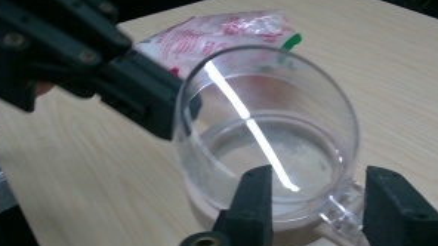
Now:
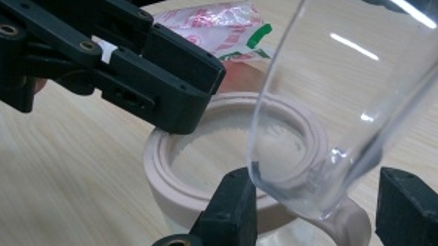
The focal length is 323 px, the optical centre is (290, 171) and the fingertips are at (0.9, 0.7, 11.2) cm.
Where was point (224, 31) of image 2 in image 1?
[255, 40]
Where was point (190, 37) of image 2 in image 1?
[223, 45]
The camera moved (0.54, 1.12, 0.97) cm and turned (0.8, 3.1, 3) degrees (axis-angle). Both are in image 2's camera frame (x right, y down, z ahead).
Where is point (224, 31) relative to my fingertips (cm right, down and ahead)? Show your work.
Match in image 1: (255, 40)
Lens distortion: small
With the camera's turn undone = (255, 40) rotated by (-0.8, -3.1, -3) degrees = (231, 47)
Disparity in y = 47 - 31 = 16 px
Pixels from centre = 47 - 171 = -124 px
Depth = (focal length * move down - pixels from centre * move ahead) / disparity = (323 * 1.12 - (-124) * 0.97) / 16 = (361.76 - (-120.28)) / 16 = 482.04 / 16 = 30.1 cm
Right of the camera: about -6.3 cm
Down from the camera: about -13.1 cm
Offset = (right, down, depth) - fingertips = (-6.3, -13.1, 30.1) - (0.9, 0.7, 11.2) = (-7.2, -13.8, 18.9) cm
Between the fingers? no
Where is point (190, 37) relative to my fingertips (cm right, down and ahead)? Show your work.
Match in image 1: (223, 45)
Lens distortion: small
With the camera's turn undone = (223, 45) rotated by (-0.8, -3.1, -3) degrees = (198, 53)
Disparity in y = 53 - 37 = 16 px
Pixels from centre = 53 - 171 = -118 px
Depth = (focal length * move down - pixels from centre * move ahead) / disparity = (323 * 1.12 - (-118) * 0.97) / 16 = (361.76 - (-114.46)) / 16 = 476.22 / 16 = 29.8 cm
Right of the camera: about -9.4 cm
Down from the camera: about -12.4 cm
Offset = (right, down, depth) - fingertips = (-9.4, -12.4, 29.8) - (0.9, 0.7, 11.2) = (-10.3, -13.1, 18.6) cm
Between the fingers? no
